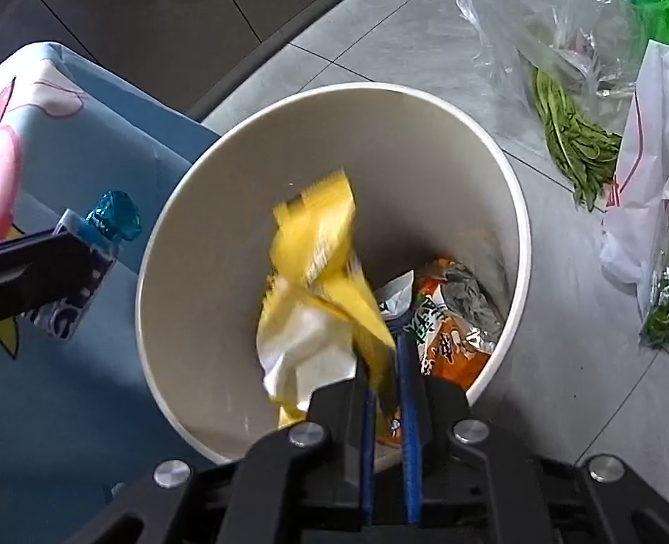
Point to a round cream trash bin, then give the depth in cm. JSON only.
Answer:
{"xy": [215, 164], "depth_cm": 24.3}

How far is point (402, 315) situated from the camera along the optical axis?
316 millimetres

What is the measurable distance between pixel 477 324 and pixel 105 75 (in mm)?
378

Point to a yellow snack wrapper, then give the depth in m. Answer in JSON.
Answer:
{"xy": [315, 235], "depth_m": 0.149}

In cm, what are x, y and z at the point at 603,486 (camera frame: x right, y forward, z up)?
(4.5, 5.9, -3.9)

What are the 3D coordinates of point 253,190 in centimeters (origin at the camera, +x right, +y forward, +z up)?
(-5.1, 26.8, 5.0)

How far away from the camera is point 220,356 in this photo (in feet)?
0.871

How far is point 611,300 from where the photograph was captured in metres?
0.545

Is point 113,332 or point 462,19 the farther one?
point 462,19

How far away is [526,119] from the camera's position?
0.707m

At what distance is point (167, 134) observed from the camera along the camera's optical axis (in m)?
0.391

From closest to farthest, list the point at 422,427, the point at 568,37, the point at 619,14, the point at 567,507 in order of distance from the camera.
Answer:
1. the point at 567,507
2. the point at 422,427
3. the point at 619,14
4. the point at 568,37

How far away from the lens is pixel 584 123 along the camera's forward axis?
60.4 centimetres

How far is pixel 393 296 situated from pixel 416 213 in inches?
2.47

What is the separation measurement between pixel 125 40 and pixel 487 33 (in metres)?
0.765

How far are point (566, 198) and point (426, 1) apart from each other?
675 millimetres

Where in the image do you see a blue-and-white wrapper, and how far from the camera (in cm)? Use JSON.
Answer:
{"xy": [109, 213], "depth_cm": 13.1}

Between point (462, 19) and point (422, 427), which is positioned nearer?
point (422, 427)

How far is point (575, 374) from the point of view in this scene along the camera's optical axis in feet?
1.749

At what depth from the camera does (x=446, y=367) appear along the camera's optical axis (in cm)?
31.4
